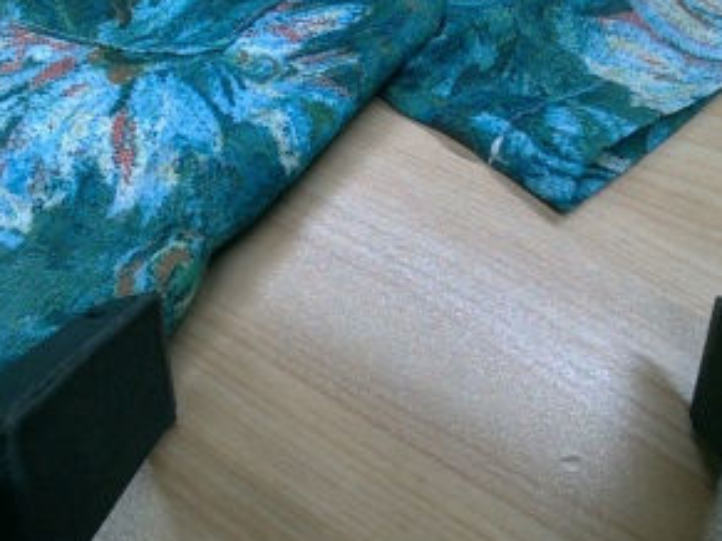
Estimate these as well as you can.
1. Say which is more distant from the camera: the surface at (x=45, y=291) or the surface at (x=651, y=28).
The surface at (x=651, y=28).
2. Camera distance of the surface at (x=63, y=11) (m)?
0.14 m.
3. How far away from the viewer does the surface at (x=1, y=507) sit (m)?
0.05 m.
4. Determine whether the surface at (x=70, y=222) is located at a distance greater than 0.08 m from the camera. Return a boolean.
True
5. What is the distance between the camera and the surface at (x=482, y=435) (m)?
0.09 m.
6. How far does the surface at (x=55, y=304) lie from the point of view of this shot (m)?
0.10 m.
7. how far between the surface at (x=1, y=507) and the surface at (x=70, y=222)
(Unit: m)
0.07 m.
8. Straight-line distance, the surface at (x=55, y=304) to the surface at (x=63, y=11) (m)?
0.09 m.
